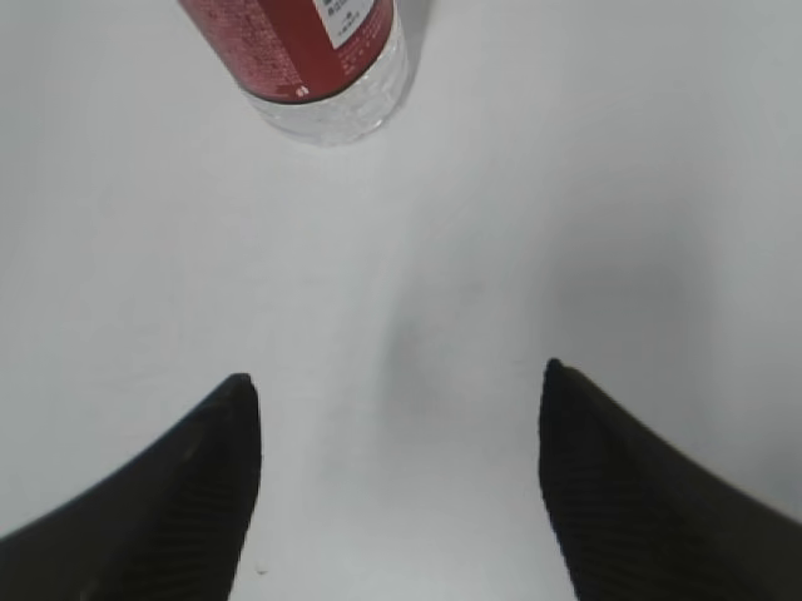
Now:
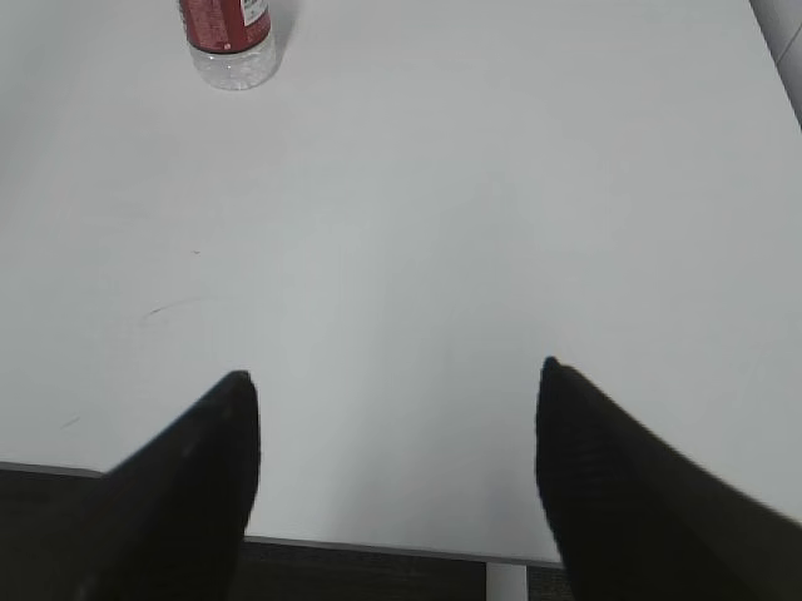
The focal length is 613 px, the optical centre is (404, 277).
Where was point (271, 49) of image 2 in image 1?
[400, 58]
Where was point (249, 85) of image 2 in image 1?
[358, 134]
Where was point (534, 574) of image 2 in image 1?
out of view
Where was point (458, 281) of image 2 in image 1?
out of view
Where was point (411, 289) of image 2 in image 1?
out of view
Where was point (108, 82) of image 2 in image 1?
[117, 139]
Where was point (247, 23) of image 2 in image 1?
[338, 42]
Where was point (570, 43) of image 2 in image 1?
out of view
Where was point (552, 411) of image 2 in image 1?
on the gripper
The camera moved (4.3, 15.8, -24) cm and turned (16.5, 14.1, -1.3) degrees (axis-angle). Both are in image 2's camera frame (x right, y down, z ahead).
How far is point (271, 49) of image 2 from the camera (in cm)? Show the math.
Same point in image 1: (400, 58)
Lens distortion: small
With the camera's turn undone = (400, 58) rotated by (-16.5, -14.1, 1.3) degrees = (252, 239)
Shift in y = 239 - 49 = 190 px
Pixels from centre = 239 - 277 = -38 px
Depth = (focal length * move down - pixels from centre * move ahead) / shift = (613 * 15.8 - (-38) * (-24)) / 190 = (9685.4 - 912) / 190 = 8773.4 / 190 = 46.2 cm
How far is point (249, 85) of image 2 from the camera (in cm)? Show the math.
Same point in image 1: (358, 134)
Lens distortion: small
With the camera's turn undone = (358, 134) rotated by (-16.5, -14.1, 1.3) degrees = (204, 309)
Shift in y = 309 - 85 = 224 px
Pixels from centre = 309 - 277 = 32 px
Depth = (focal length * move down - pixels from centre * move ahead) / shift = (613 * 15.8 - 32 * (-24)) / 224 = (9685.4 - (-768)) / 224 = 10453.4 / 224 = 46.7 cm
